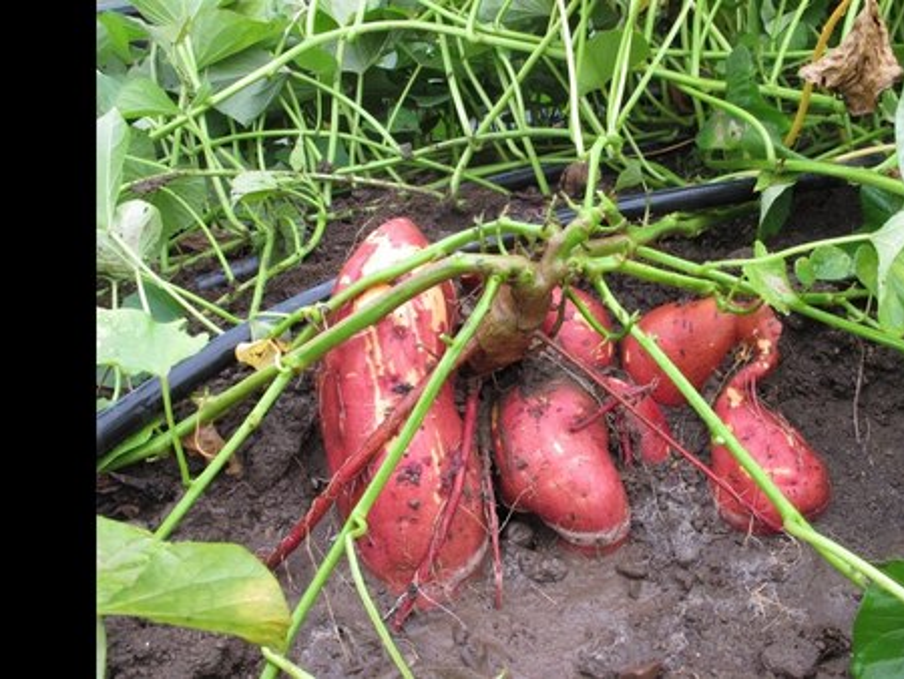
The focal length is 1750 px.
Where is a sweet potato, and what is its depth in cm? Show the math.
Location: (370, 404)
Opposite edges: (374, 232), (426, 601)
Apparent span = √((426 − 374)² + (601 − 232)²) = 373 px
Real span ≈ 21.5 cm
Distance from the camera = focal length × real span ÷ apparent span = 1750 × 21.5 ÷ 373 = 100.9 cm
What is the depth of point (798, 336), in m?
1.116
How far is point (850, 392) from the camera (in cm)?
109.5
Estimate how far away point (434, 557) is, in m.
0.985
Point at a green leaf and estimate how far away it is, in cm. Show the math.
Location: (187, 585)
Opposite edges: (97, 557), (288, 615)
Apparent span = √((288 − 97)² + (615 − 557)²) = 200 px
Real span ≈ 8.9 cm
Distance from the camera = focal length × real span ÷ apparent span = 1750 × 8.9 ÷ 200 = 77.9 cm
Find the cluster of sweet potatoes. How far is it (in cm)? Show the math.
Location: (539, 424)
Opposite edges: (322, 428), (792, 428)
Apparent span = 792 − 322 = 470 px
Real span ≈ 27.4 cm
Distance from the camera = focal length × real span ÷ apparent span = 1750 × 27.4 ÷ 470 = 102.0 cm
